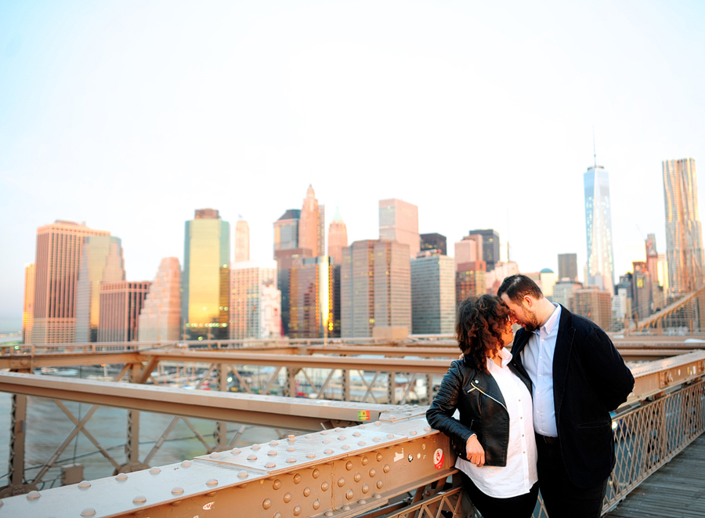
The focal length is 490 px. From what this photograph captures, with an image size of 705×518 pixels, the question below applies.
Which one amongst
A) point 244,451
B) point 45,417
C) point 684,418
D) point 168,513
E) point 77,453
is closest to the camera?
point 168,513

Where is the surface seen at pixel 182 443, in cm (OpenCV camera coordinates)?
(-1874, 2033, 5403)

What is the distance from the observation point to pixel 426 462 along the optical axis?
2631mm

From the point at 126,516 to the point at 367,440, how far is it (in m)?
1.21

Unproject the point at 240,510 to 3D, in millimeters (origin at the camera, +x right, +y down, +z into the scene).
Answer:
(-402, 899, 1756)

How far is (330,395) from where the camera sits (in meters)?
55.5

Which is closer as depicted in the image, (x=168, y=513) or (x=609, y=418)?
(x=168, y=513)

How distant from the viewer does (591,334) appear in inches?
105

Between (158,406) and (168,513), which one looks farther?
(158,406)

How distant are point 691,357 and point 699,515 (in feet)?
12.1

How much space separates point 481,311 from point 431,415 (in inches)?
24.3

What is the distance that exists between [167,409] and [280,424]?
209 centimetres

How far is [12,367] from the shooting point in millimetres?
13562

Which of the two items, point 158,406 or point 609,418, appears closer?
point 609,418

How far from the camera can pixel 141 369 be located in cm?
1552

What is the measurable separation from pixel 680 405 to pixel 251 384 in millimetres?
76526

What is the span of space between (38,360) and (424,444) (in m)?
14.6

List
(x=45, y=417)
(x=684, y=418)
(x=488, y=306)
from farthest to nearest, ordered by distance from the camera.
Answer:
(x=45, y=417) → (x=684, y=418) → (x=488, y=306)

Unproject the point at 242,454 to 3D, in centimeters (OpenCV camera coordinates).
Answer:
(-46, 82, 206)

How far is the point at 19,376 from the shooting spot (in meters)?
8.17

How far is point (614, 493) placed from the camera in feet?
16.4

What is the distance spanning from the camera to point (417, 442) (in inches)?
101

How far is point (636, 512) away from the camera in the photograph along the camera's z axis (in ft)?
15.6
